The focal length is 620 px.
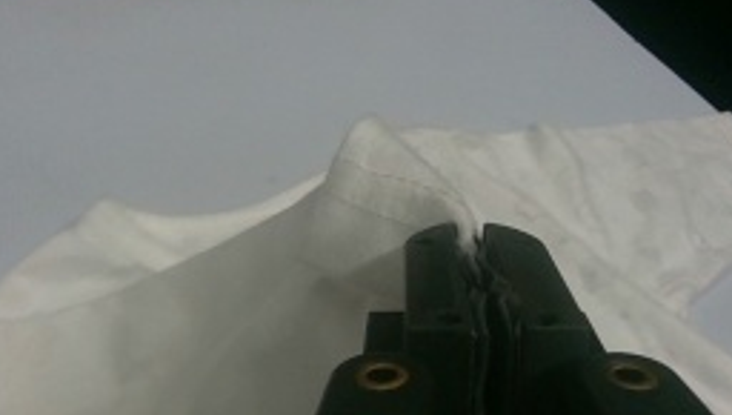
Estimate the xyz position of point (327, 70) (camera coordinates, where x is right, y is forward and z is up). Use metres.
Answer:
(-0.018, 0.309, 0.066)

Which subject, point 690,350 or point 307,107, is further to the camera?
point 307,107

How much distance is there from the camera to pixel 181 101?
0.27m

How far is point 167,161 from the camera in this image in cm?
24.3

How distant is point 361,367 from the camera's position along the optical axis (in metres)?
0.07

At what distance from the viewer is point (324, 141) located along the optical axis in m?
0.28

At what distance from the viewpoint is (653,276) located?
0.27 metres

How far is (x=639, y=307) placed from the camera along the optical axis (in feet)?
0.83

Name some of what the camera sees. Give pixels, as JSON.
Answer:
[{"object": "sleeve", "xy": [378, 178]}]

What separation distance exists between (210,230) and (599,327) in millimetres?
156

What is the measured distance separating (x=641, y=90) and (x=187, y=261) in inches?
11.99

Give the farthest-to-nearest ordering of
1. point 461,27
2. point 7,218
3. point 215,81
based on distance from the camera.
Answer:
point 461,27, point 215,81, point 7,218

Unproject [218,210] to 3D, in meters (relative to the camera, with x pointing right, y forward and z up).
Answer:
(-0.054, 0.234, -0.001)

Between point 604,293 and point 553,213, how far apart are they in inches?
1.77

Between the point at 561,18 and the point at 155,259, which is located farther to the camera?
the point at 561,18

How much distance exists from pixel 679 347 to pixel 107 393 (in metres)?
0.21

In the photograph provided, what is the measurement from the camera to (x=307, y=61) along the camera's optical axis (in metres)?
0.31

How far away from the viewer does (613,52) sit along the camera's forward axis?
16.08 inches
